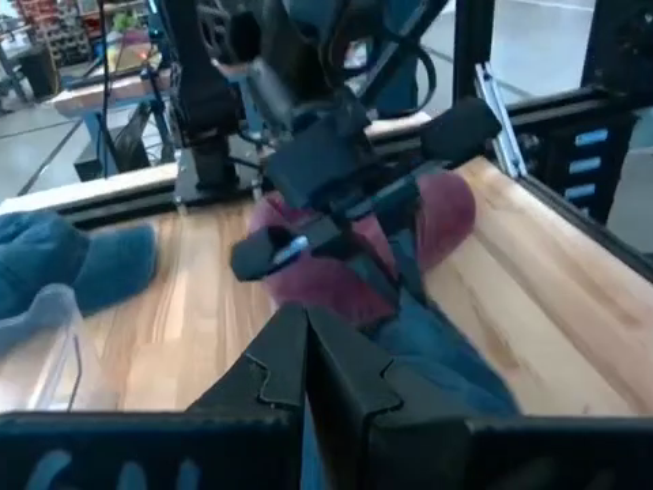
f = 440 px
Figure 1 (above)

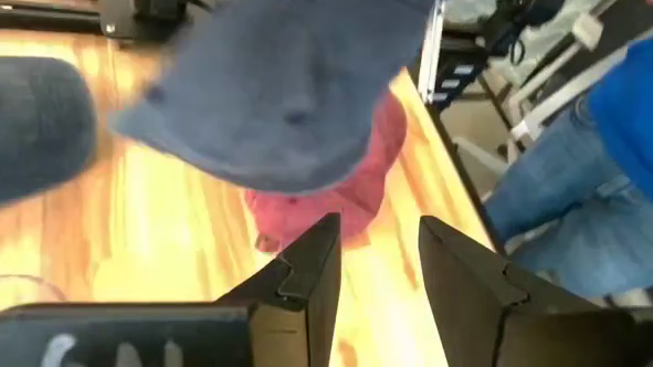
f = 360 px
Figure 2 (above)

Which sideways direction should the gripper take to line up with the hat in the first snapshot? left
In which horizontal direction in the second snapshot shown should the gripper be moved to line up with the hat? left
